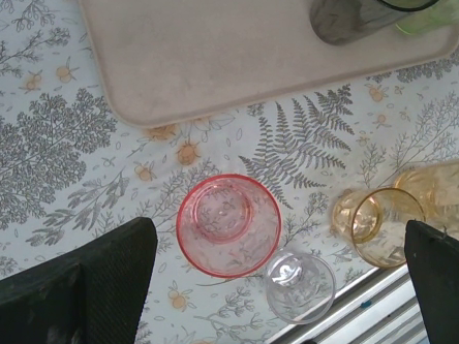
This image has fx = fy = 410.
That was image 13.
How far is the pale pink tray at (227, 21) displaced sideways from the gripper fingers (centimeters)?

left by 5.2 centimeters

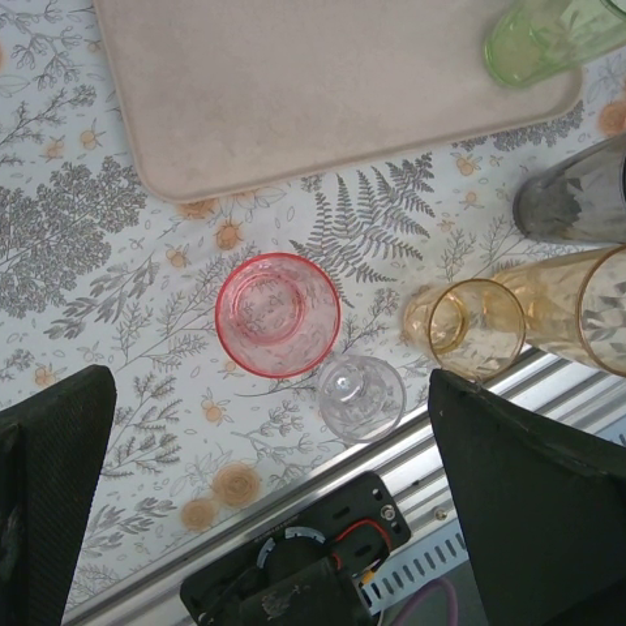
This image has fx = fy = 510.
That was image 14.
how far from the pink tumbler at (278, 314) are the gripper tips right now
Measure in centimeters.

28.0 centimeters

